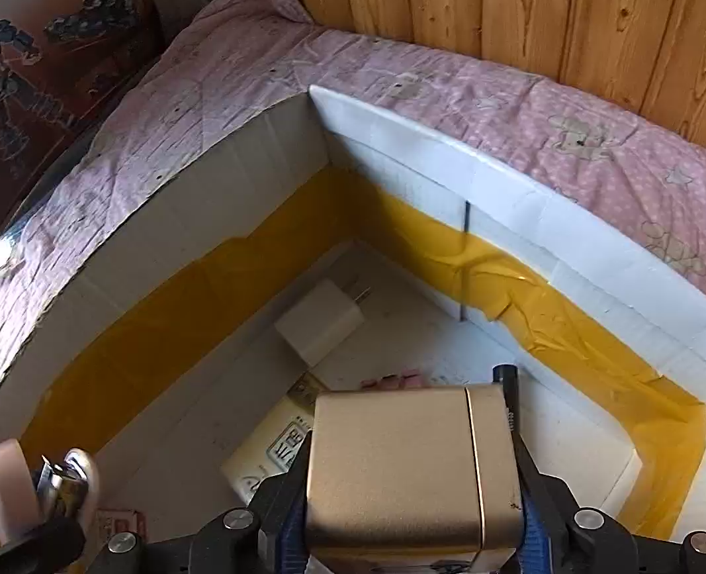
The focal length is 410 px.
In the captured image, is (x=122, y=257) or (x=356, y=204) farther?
(x=356, y=204)

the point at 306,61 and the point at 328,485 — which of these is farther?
the point at 306,61

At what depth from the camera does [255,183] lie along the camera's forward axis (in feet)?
0.610

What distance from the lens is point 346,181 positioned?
21.0 cm

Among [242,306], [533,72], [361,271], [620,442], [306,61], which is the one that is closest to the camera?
[620,442]

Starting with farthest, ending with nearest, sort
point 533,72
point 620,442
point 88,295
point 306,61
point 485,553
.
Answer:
point 306,61 > point 533,72 > point 620,442 > point 88,295 > point 485,553

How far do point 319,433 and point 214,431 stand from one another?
153mm

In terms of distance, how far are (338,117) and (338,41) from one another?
1.196 ft

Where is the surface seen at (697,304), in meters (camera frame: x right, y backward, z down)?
(0.100, -0.088, 0.002)

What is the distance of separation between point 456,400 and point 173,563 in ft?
0.257

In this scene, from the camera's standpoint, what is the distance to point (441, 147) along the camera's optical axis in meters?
0.136

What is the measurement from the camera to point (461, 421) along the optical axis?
93 millimetres

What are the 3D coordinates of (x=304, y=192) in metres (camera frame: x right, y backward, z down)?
(-0.026, -0.211, -0.050)

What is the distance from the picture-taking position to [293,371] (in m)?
0.231

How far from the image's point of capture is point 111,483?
20.2 centimetres

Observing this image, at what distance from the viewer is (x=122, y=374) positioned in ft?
0.597

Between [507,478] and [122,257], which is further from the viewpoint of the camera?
[122,257]

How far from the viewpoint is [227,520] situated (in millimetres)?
73

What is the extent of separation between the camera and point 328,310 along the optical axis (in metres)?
0.225

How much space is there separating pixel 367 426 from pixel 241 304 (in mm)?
147

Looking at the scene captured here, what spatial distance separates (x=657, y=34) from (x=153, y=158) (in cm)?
50.7

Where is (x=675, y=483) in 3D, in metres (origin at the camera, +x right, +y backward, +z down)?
(0.117, -0.101, 0.070)

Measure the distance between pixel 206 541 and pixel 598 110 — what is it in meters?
0.411
